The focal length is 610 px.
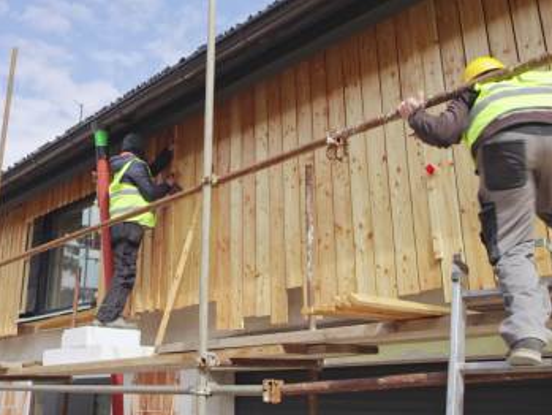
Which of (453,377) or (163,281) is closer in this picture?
(453,377)

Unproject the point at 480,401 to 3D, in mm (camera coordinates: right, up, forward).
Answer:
(1426, -1353, 4260)

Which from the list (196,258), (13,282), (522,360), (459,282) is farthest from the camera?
(13,282)

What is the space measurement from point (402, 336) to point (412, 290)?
25.1 inches

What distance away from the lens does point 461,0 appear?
4550 millimetres

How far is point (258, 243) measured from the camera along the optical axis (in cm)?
542

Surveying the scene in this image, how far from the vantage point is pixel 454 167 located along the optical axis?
14.1ft

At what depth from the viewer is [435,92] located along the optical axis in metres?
4.53

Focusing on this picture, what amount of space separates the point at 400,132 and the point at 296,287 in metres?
1.51

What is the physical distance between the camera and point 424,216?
4.34 m

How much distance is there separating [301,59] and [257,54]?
47cm

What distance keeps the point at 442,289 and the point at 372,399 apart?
1285 mm

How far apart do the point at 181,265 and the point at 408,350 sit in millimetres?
2332

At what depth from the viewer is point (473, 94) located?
3225 millimetres

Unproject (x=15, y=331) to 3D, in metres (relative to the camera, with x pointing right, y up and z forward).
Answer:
(-3.79, -1.80, 8.95)

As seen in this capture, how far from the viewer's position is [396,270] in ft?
14.5

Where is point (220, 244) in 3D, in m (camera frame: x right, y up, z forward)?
(-0.53, -0.35, 5.84)

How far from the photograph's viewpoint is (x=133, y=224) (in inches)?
251

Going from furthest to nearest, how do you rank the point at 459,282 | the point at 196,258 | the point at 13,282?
the point at 13,282, the point at 196,258, the point at 459,282

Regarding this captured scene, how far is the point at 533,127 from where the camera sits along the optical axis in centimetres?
295

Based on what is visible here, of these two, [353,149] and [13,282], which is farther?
[13,282]

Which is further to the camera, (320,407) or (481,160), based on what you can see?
(320,407)

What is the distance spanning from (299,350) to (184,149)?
3566 mm
